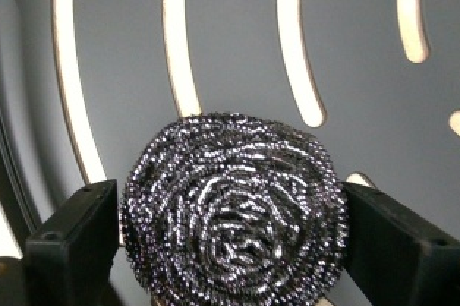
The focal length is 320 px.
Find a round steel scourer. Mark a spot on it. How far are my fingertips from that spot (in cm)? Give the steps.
Where the fingertips would meet: at (219, 194), depth ≈ 11.2 cm
Round steel scourer: at (235, 215), depth ≈ 7.3 cm
Forward = object depth − fingertip depth = 7.3 − 11.2 = -3.9 cm
Right of the fingertips ≈ 0.1 cm
Down from the fingertips ≈ 0.3 cm
Straight-line distance = √(forward² + right² + down²) = √((-3.9)² + 0.1² + 0.3²) = 3.9 cm
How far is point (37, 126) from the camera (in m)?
0.117
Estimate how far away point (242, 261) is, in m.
0.074
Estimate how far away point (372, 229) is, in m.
0.076
